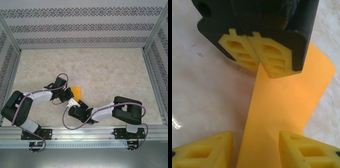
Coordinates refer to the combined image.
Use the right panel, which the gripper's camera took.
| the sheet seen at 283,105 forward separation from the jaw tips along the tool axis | 1.6in |
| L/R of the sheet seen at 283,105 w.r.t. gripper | Right |
